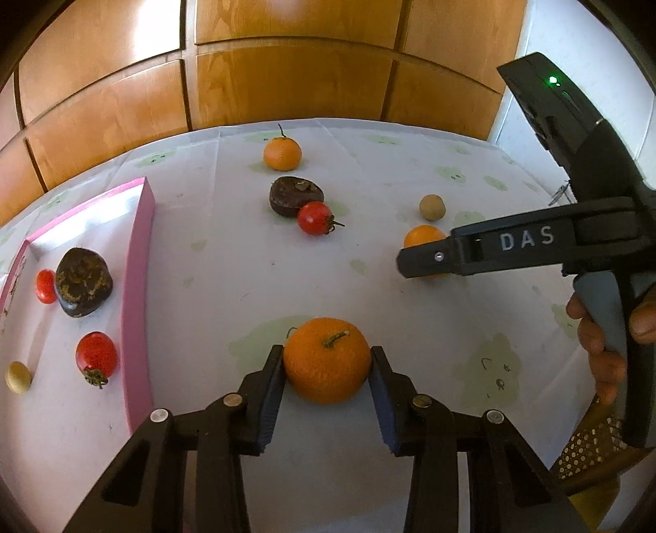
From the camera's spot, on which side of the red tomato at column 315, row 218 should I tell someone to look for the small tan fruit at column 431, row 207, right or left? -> Right
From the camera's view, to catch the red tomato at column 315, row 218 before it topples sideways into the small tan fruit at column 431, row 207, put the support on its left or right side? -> Right
